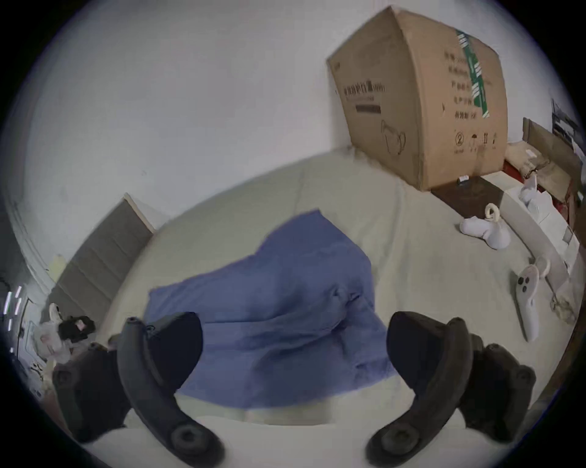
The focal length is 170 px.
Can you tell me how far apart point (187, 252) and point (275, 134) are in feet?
2.33

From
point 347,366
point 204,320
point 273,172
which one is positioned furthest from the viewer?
point 273,172

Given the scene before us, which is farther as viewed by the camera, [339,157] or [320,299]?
[339,157]

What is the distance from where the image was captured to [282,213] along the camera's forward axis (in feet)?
1.75

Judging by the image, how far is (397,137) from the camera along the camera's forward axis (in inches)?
16.22

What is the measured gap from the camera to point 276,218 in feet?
1.71

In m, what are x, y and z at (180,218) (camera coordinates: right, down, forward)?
(-0.731, -0.105, 0.978)

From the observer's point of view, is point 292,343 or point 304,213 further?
point 304,213

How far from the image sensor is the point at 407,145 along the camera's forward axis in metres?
0.38

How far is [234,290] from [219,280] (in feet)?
0.23

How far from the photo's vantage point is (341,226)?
0.40 meters

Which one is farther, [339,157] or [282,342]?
[339,157]

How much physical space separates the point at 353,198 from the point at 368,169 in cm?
19.6

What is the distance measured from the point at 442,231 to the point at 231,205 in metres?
0.76

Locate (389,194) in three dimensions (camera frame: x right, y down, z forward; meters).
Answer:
(0.266, -0.110, 0.424)

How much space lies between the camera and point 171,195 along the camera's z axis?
3.155 ft

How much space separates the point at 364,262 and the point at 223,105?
93.9 cm

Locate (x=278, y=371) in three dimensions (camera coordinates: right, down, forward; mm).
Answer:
(-22, 203, 204)

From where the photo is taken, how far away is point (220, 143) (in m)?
0.81

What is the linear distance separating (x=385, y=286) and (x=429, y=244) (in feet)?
0.43

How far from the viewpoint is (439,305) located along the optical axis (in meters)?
0.19

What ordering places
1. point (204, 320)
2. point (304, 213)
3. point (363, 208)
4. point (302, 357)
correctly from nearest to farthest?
1. point (302, 357)
2. point (204, 320)
3. point (363, 208)
4. point (304, 213)

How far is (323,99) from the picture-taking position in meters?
0.70
